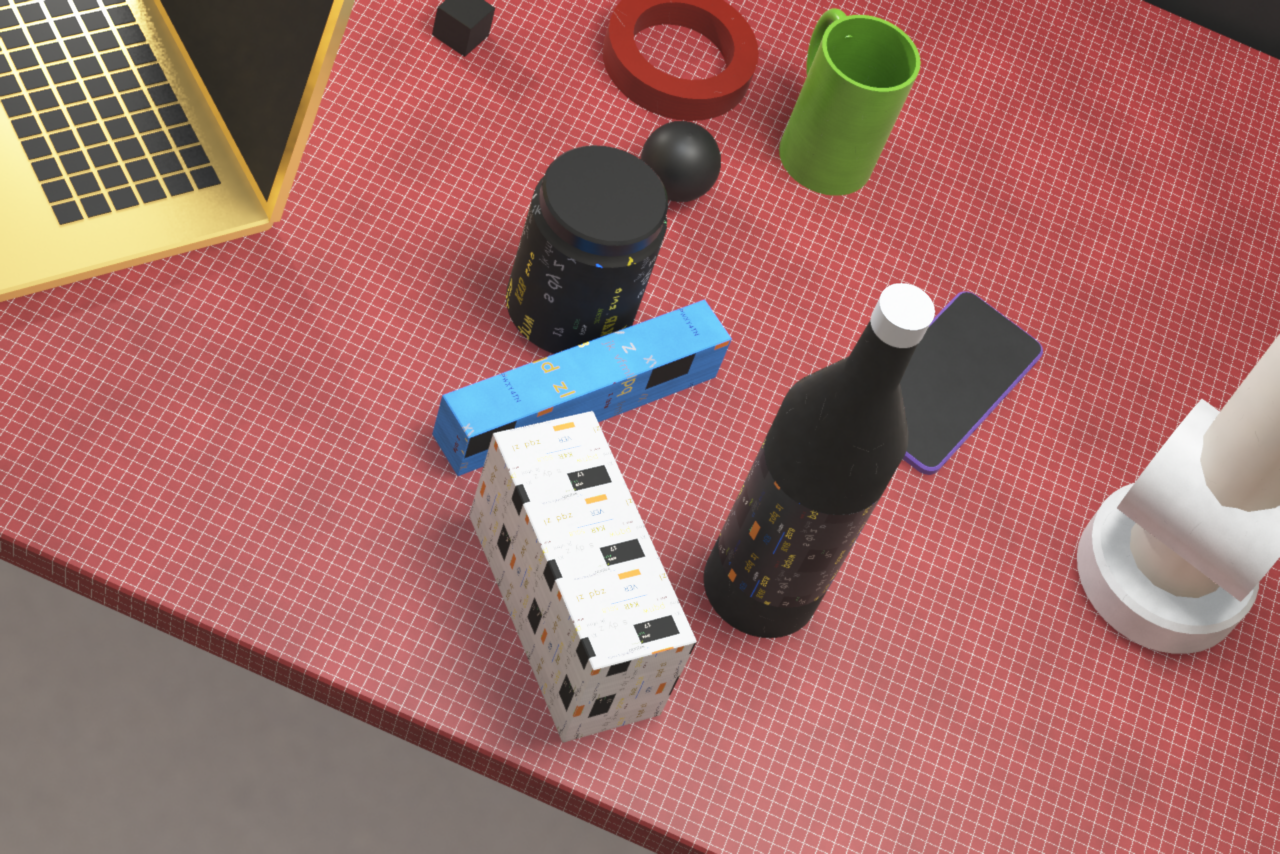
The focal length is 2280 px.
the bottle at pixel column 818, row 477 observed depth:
1.3 m
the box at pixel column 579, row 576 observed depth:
1.3 m
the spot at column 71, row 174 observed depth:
1.5 m
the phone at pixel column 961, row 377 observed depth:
1.6 m
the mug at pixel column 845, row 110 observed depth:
1.6 m
